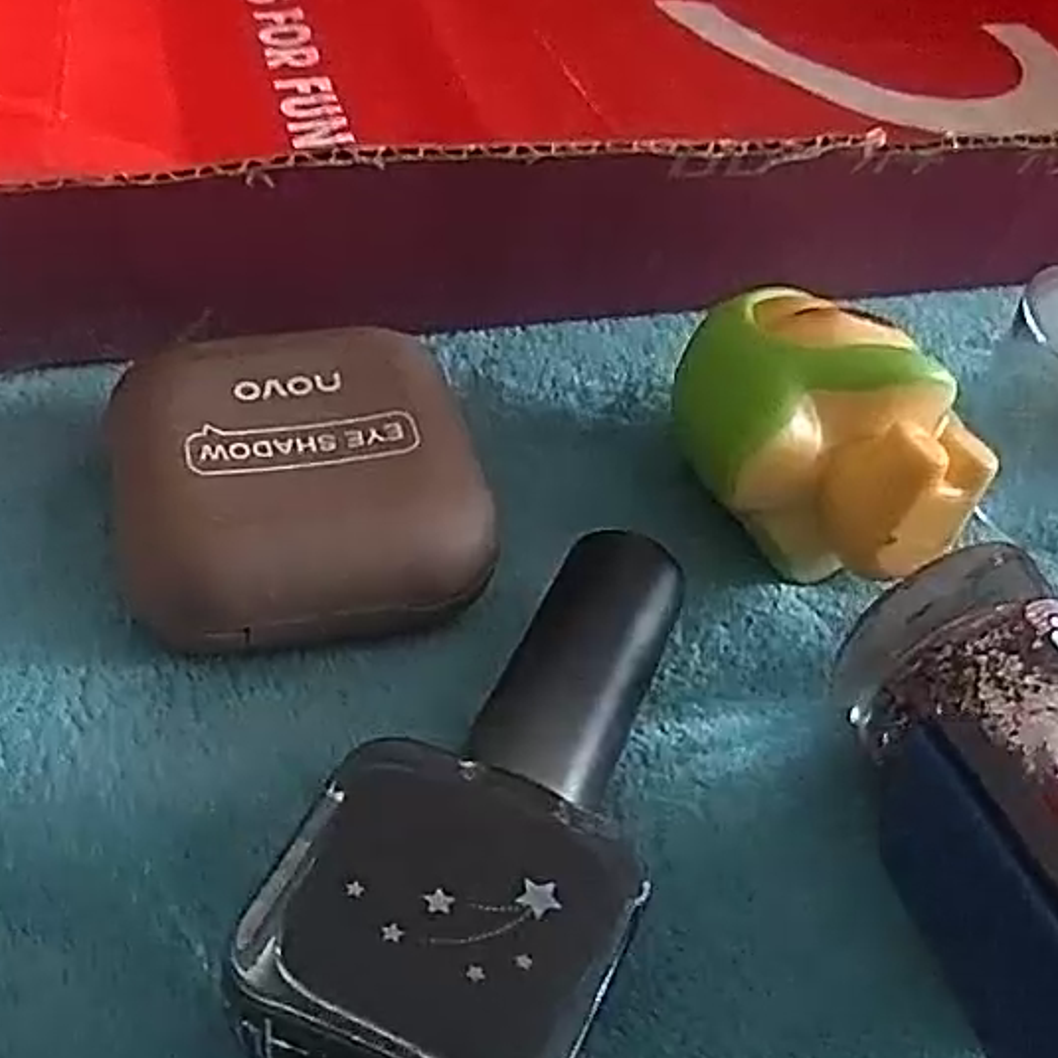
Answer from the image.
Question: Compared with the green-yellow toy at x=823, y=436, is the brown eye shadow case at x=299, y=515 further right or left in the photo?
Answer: left

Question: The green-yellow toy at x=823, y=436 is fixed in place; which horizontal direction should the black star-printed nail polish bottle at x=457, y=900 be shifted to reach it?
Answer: right

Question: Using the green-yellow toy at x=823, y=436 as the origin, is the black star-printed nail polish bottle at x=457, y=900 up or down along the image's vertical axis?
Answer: down

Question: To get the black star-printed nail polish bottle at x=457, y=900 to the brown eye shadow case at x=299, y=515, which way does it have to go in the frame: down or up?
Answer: up

